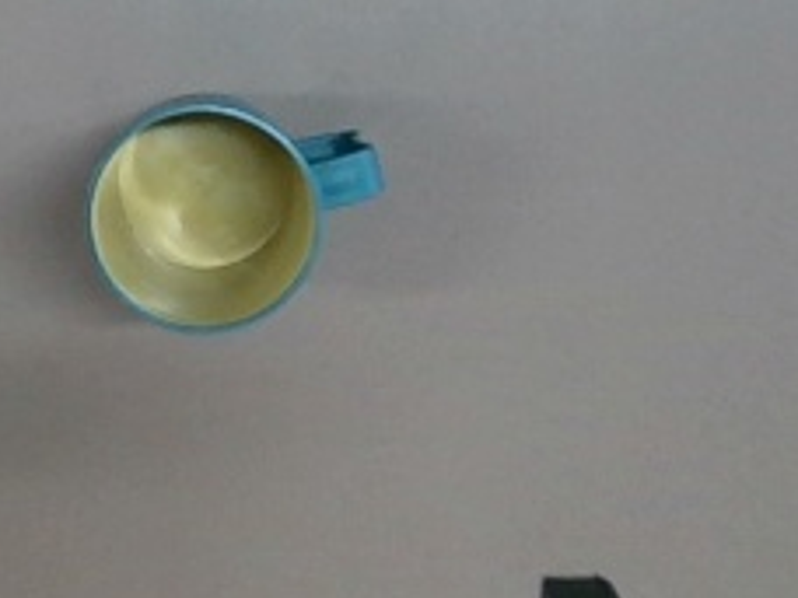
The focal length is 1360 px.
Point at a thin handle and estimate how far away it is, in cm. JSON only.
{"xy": [344, 162], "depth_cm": 53.7}
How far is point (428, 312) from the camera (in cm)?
57.6
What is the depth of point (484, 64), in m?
0.566
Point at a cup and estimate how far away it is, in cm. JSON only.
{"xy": [204, 222], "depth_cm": 55.7}
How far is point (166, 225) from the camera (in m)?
0.557
